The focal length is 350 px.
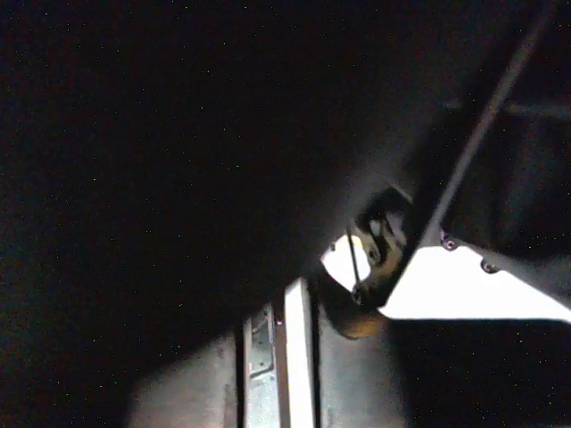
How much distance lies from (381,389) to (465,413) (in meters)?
0.02

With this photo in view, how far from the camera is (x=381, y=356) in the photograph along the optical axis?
4.6cm

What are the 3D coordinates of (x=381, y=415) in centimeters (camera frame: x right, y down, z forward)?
(1.4, 2.8, 4.9)

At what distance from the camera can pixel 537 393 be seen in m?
0.03

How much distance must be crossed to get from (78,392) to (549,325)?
0.04 metres

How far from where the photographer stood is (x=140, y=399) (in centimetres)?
3.9

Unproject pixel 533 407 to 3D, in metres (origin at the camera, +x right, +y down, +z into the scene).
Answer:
(0.021, 0.016, 0.030)

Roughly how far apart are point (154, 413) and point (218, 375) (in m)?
0.02

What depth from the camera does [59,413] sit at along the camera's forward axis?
2.9 cm

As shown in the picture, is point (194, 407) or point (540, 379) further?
point (194, 407)

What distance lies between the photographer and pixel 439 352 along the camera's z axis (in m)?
0.03

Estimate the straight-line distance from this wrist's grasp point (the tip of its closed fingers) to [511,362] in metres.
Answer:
0.12

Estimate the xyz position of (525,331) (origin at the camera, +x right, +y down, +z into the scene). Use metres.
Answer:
(0.024, 0.011, 0.034)

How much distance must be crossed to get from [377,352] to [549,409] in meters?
0.02

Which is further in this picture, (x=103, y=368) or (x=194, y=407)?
(x=194, y=407)

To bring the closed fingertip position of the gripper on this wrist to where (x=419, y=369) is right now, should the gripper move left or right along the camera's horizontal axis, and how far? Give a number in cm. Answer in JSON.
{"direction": "right", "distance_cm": 1.6}

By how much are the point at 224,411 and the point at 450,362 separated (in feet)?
0.19

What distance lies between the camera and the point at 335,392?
0.07 m

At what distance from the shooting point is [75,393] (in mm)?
31

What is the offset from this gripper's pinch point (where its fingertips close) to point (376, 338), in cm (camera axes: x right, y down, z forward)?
(1.4, -0.2, -10.6)

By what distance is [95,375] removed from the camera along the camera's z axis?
0.03m

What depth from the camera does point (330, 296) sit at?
0.09m
